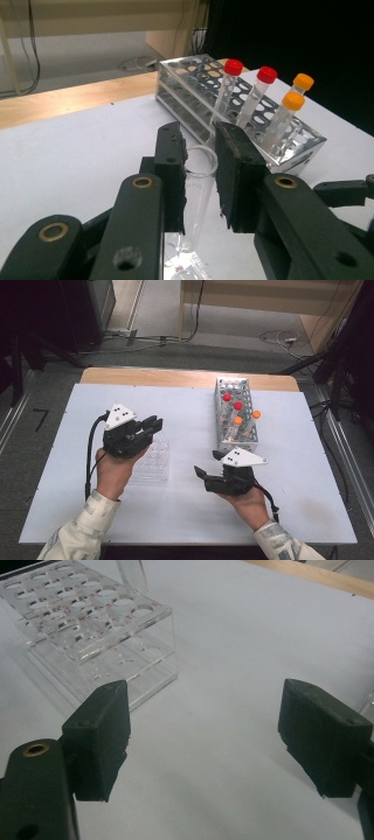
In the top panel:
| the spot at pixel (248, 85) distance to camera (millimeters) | 395 |
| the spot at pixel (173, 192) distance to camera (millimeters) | 82 |
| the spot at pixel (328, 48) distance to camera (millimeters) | 1010 |
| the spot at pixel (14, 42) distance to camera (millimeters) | 1260 |
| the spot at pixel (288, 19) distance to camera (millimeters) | 1133 |
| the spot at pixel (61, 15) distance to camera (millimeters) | 1257 |
